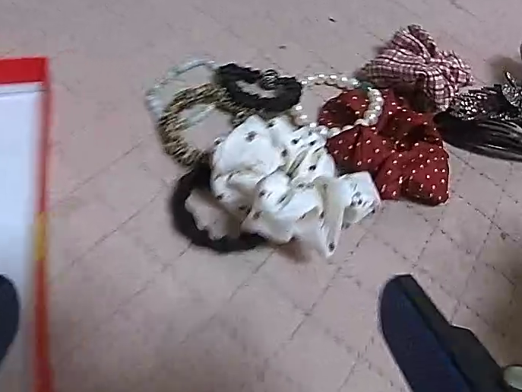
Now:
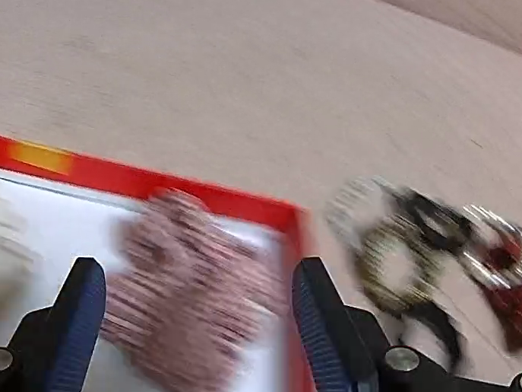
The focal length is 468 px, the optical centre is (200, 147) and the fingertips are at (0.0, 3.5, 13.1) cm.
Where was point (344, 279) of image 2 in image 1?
[149, 144]
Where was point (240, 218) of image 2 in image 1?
[5, 83]
